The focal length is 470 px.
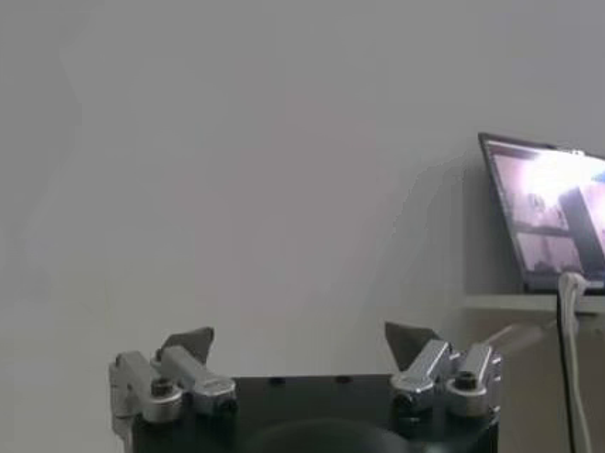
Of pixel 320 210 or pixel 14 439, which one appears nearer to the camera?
pixel 14 439

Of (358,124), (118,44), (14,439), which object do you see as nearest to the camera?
(14,439)

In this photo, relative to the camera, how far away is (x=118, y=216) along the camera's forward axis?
503mm

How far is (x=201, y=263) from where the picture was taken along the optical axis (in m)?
0.53

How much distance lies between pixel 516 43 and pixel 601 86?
7.08 inches

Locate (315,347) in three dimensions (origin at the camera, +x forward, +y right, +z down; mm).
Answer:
(559, 16, 146)

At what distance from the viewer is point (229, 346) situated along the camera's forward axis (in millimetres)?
527

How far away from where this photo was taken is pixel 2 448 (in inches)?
17.61

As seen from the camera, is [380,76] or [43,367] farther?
[380,76]

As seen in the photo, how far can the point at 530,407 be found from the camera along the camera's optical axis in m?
0.60

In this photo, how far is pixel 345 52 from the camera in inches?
24.50

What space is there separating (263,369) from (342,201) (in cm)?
22.7

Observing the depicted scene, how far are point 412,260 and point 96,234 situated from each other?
1.268ft

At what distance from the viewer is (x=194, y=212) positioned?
1.744ft

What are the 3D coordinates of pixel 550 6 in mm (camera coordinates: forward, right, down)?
(761, 399, -354)

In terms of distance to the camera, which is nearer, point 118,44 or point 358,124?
point 118,44

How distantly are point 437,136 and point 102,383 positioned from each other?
525mm

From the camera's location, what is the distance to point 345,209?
0.59 metres

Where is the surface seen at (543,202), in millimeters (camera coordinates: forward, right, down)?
(649, 332, -33)

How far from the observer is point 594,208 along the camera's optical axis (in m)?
0.69

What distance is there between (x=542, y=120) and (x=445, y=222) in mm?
250

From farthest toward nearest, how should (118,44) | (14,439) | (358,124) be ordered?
(358,124) > (118,44) > (14,439)

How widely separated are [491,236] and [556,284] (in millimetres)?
109
